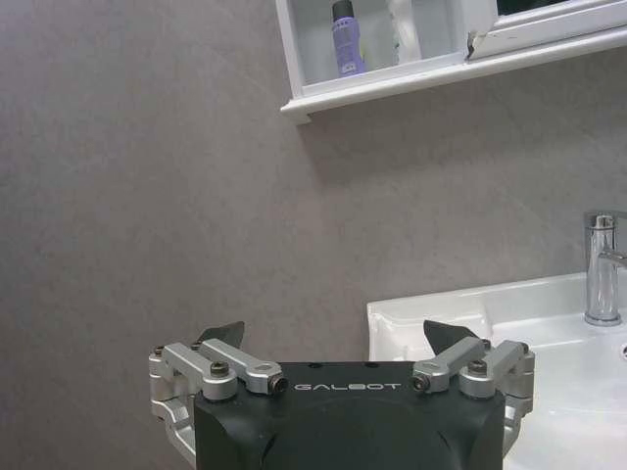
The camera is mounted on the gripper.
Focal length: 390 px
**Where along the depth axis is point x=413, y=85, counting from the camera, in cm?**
56.7 cm.

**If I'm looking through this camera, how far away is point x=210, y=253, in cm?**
78.7 cm.

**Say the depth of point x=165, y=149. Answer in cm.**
76.4 cm.

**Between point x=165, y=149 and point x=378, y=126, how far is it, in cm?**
41.9 cm.

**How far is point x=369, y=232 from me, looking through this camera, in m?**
0.736 m.

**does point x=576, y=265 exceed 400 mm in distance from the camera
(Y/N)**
Y.

